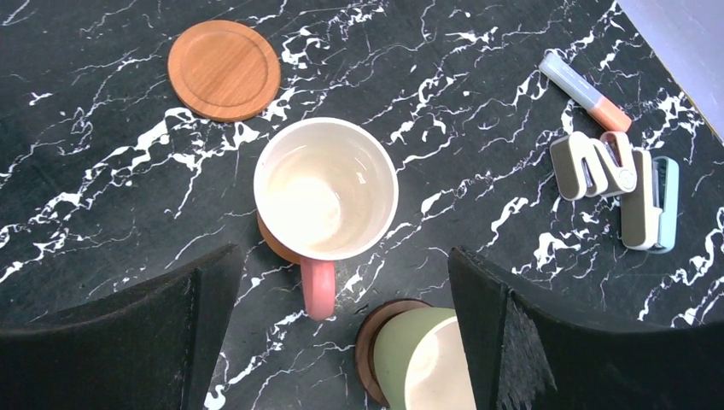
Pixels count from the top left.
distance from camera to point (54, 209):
26.8 cm
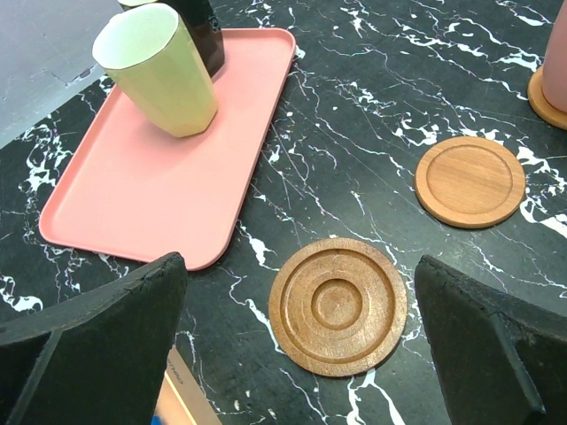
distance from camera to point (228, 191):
38.2 cm
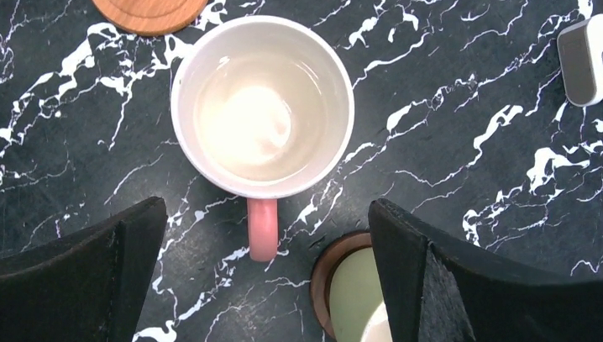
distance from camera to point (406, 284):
10.8 cm
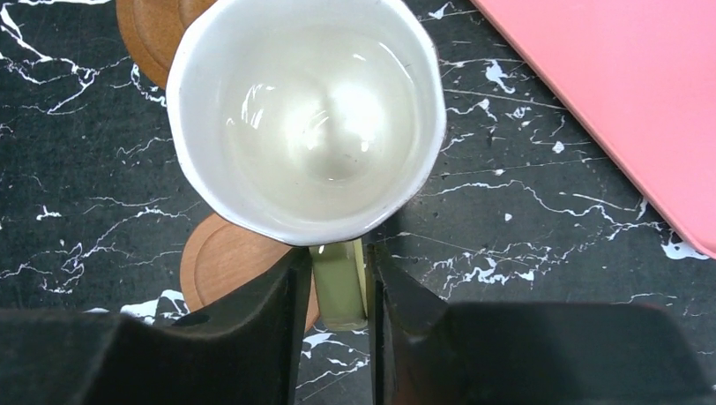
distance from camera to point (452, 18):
21.7 cm
